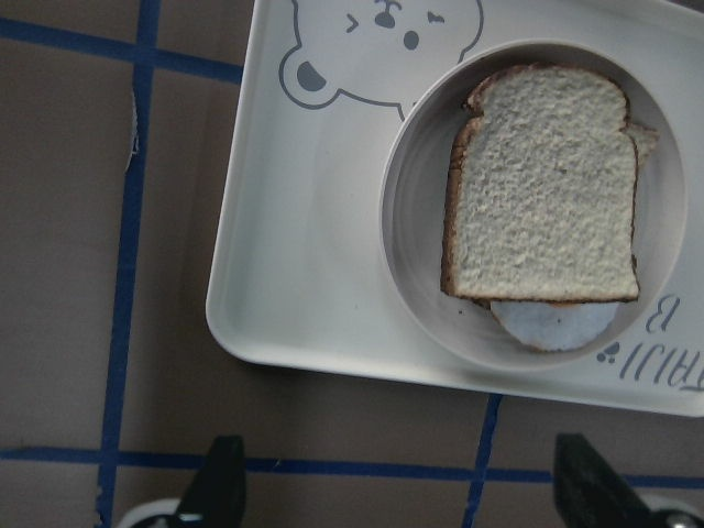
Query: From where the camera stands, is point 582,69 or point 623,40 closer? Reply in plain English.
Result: Point 582,69 is nearer.
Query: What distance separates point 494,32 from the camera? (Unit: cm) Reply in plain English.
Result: Approximately 30.0 cm.
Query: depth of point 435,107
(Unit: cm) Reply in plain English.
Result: The camera is 28.2 cm from point 435,107.
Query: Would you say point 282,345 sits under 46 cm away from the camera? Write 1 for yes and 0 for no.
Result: 1
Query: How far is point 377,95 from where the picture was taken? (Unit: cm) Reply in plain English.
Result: 29.4 cm or so.
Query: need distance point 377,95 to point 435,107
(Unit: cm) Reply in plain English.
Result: Roughly 3.5 cm in a straight line.
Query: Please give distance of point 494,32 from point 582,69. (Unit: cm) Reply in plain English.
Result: My estimate is 5.9 cm.
